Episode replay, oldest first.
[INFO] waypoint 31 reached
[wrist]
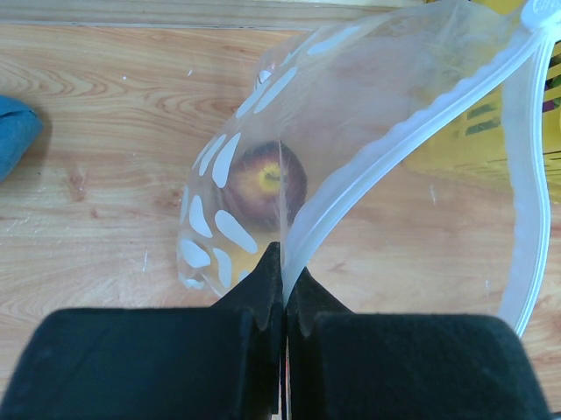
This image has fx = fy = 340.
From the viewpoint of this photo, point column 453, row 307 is 43.1 centimetres away.
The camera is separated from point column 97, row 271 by 32.6 centimetres.
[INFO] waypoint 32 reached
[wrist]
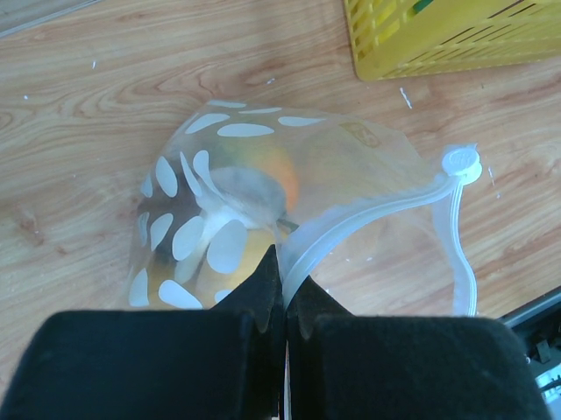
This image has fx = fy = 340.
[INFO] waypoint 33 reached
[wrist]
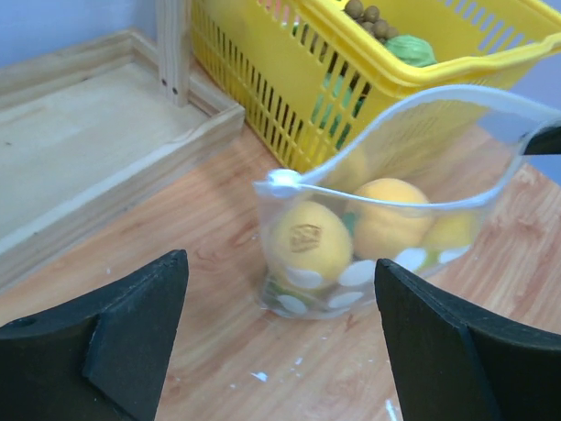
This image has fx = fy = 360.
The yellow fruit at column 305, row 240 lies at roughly 23.2 centimetres from the camera.
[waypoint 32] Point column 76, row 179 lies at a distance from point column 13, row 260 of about 8.8 centimetres.
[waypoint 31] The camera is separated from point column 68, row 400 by 2.9 centimetres.
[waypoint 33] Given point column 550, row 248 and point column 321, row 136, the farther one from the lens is point column 550, row 248.
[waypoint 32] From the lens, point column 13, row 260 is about 29.9 centimetres away.
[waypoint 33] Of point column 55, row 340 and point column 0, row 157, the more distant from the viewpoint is point column 0, row 157.
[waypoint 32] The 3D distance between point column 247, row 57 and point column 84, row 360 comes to 35.5 centimetres.
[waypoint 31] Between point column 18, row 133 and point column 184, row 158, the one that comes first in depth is point column 18, row 133.
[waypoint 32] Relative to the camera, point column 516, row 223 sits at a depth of 42.8 centimetres.
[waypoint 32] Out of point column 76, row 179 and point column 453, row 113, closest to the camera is point column 76, row 179.
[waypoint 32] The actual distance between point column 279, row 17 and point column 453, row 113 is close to 22.6 centimetres.
